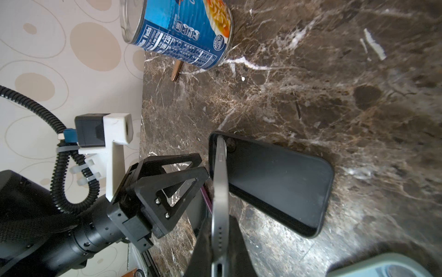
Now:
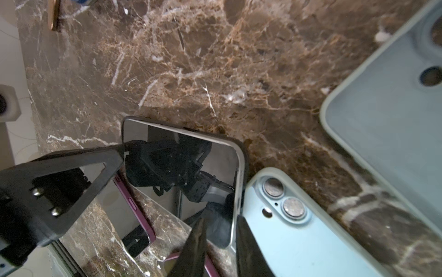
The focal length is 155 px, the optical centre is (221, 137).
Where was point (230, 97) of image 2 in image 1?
[351, 171]
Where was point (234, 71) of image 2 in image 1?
[359, 150]
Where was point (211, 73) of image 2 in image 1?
[330, 144]
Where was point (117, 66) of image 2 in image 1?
[226, 117]
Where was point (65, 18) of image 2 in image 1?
[185, 73]
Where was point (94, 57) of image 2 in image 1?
[205, 106]
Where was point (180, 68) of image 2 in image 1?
[293, 133]
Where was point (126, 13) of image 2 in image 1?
[243, 80]
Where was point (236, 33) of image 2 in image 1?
[367, 118]
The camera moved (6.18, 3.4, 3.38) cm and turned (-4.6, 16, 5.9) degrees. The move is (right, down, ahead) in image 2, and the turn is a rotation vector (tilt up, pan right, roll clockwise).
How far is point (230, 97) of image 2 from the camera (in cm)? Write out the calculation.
Same point in image 1: (351, 171)
Lens distortion: small
Without the rotation = (351, 171) rotated by (4.6, -16, -5.9) degrees = (291, 145)
Shift in x = 291 - 230 = 61 px
Pixels from centre = 291 - 221 = 70 px
Depth = (focal length · move right - pixels from centre · move ahead) / shift = (155 · 6.18 - 70 · 3.38) / 61 = (957.9 - 236.6) / 61 = 721.3 / 61 = 11.8 cm
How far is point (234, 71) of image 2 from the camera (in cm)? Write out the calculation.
Same point in image 1: (359, 150)
Lens distortion: small, but non-square pixels can throw off triangulation
Depth ≈ 11.3 cm
